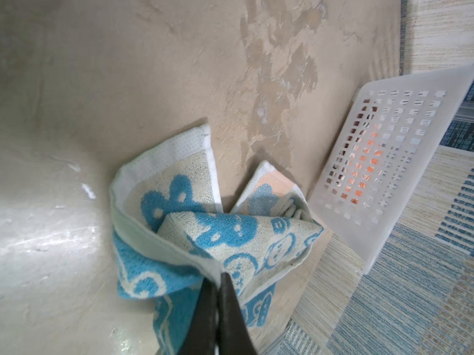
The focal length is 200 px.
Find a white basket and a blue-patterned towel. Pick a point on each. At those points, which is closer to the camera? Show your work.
White basket: pixel (404, 109), depth ≈ 24.3 cm
Blue-patterned towel: pixel (175, 209), depth ≈ 13.9 cm
Depths: 13.9 < 24.3
Closer: blue-patterned towel
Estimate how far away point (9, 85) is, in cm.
7.3
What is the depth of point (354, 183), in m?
0.270
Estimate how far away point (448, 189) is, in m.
0.485
